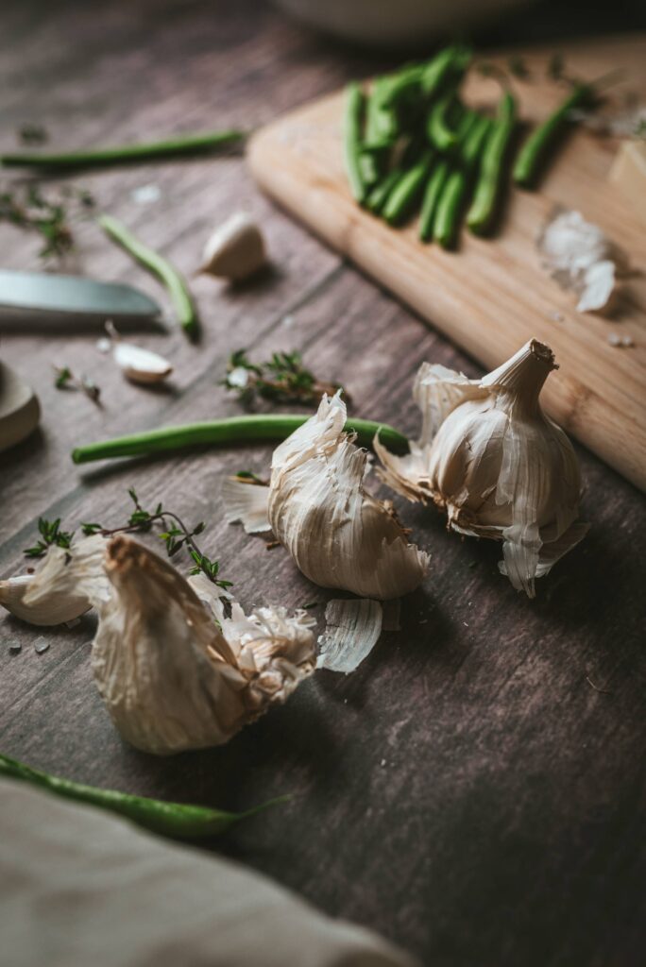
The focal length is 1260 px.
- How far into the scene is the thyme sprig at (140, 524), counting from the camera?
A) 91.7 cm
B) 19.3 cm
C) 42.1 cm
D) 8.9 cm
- C
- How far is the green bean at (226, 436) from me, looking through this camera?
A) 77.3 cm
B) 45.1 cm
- B
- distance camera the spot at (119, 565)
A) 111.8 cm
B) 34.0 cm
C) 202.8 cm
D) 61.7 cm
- B
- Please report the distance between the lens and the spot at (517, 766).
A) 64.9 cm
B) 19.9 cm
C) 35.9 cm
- C
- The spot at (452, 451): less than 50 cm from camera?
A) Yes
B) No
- A
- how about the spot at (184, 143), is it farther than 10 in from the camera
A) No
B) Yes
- B
